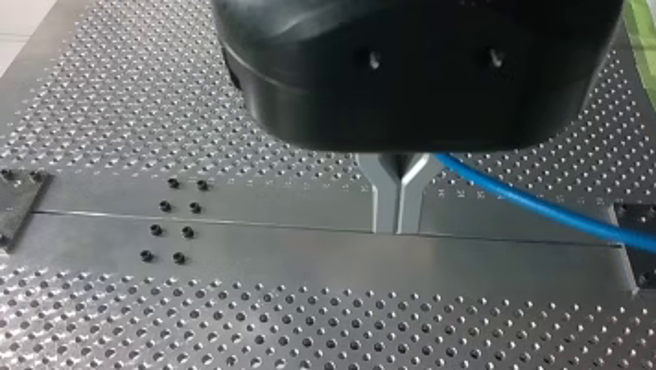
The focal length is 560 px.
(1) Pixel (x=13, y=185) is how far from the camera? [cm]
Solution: 58.4 centimetres
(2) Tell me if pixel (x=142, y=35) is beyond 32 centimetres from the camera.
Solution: yep
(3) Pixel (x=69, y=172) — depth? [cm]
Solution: 60.0 centimetres
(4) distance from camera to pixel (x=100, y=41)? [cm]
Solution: 75.3 centimetres
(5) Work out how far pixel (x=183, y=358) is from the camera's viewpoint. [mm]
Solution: 465 millimetres
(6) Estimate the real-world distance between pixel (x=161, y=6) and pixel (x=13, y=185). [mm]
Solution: 344 millimetres
